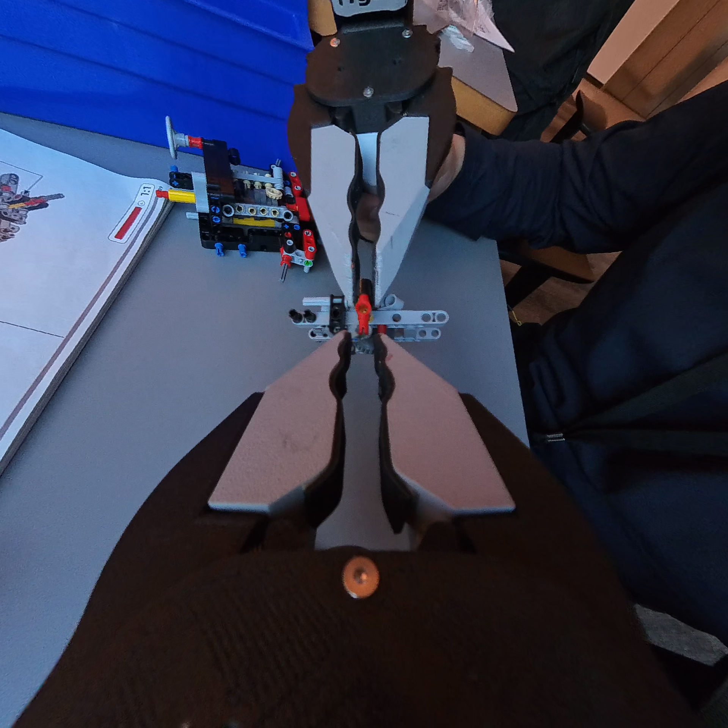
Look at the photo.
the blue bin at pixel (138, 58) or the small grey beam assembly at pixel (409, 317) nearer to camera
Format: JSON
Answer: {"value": "small grey beam assembly"}
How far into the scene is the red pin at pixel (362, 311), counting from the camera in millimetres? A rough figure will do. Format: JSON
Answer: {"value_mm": 153}
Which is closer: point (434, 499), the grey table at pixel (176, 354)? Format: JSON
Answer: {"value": "point (434, 499)"}
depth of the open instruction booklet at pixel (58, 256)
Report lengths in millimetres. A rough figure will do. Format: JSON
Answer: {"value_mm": 184}
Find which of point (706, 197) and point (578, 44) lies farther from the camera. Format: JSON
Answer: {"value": "point (578, 44)"}
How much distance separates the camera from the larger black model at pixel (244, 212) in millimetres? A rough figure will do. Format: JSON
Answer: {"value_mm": 219}
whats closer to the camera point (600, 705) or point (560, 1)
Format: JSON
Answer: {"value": "point (600, 705)"}
